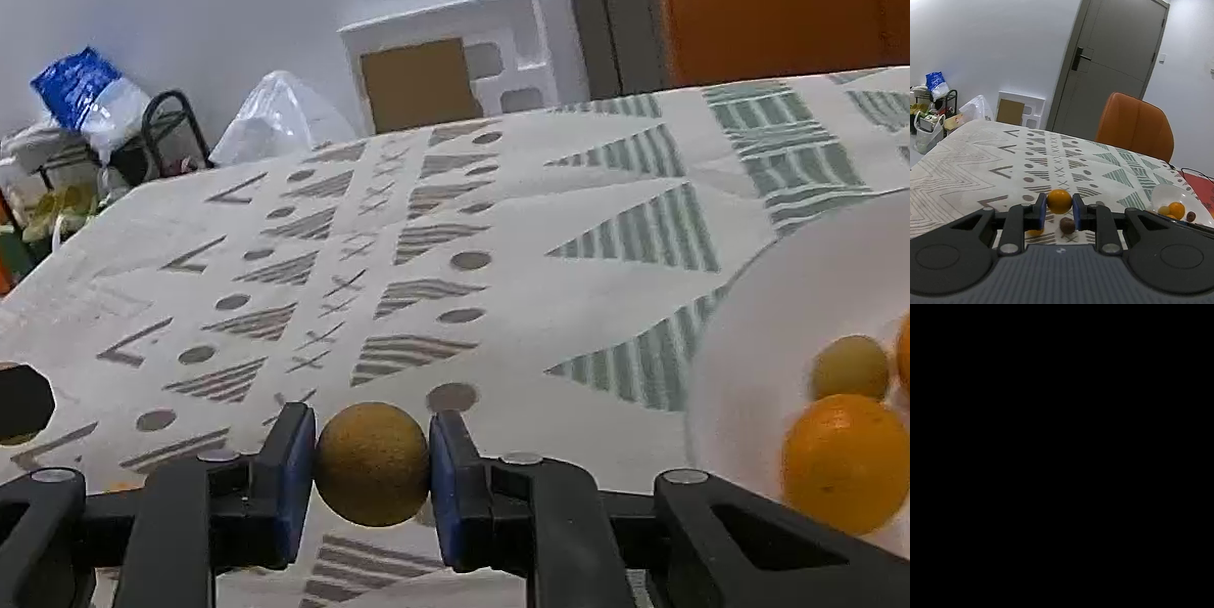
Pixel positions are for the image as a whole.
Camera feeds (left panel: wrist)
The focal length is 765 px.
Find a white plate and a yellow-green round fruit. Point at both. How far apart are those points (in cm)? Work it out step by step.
White plate: at (764, 302), depth ≈ 22.1 cm
Yellow-green round fruit: at (372, 465), depth ≈ 11.7 cm
Offset in the image plane ≈ 12.5 cm
Depth offset = 22.1 - 11.7 = 10.4 cm
Total distance = sqrt(offset in the image plane^2 + depth offset^2) = sqrt(12.5^2 + 10.4^2) = 16.3 cm
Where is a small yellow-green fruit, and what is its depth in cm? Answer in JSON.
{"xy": [851, 367], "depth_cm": 19.1}
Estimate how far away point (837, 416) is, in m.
0.17
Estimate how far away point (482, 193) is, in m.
0.40
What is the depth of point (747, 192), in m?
0.32
